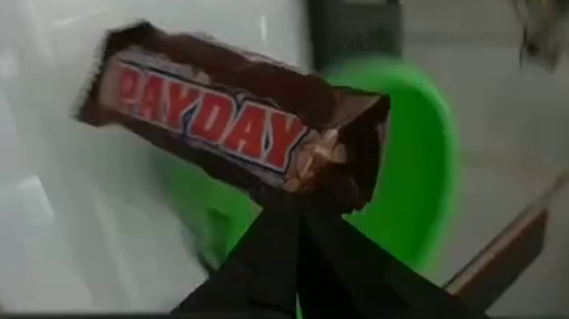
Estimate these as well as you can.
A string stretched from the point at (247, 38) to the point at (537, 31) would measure two thousand five hundred thirty-seven millimetres.
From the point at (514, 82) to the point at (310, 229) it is two thousand six hundred thirty millimetres.
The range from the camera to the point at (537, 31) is two thousand four hundred thirty-nine millimetres.
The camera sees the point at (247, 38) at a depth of three hundred thirty-three millimetres.
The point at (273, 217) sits ninety-one millimetres from the camera.
